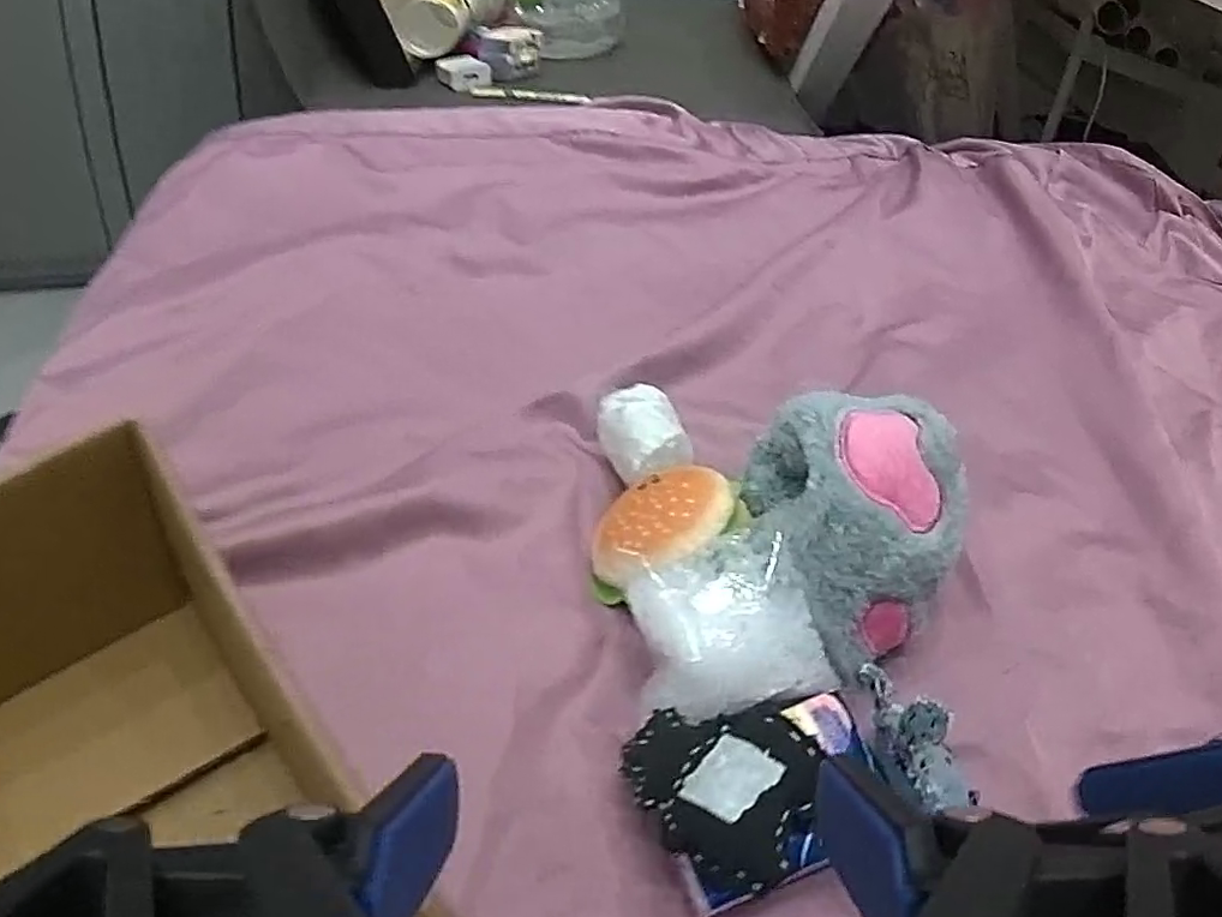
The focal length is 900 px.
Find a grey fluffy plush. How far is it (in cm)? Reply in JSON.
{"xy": [855, 557], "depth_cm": 29.1}
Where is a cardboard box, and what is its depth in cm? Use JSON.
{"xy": [41, 655], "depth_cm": 27.6}
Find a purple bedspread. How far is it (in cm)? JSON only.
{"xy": [367, 330], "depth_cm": 42.4}
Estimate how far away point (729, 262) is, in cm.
48.2
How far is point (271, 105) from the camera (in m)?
1.043
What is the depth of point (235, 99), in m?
1.029
